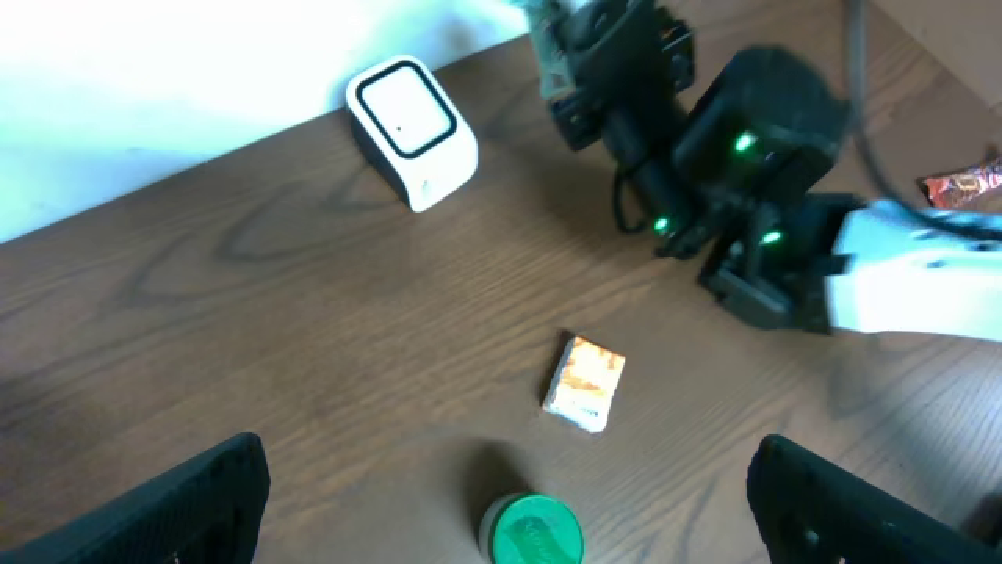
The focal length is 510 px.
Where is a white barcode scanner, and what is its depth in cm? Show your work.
Location: (412, 133)
Edges: (366, 70), (451, 190)
Apparent size = √((451 − 366)² + (190 − 70)²) = 147 px
Physical size ≈ 13.7 cm
Depth = focal length × physical size ÷ apparent size = 510 × 13.7 ÷ 147 = 47.5 cm
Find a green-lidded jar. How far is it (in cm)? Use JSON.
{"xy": [529, 527], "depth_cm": 35.8}
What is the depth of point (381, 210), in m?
0.522
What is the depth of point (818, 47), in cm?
73.6
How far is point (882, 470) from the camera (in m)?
0.509
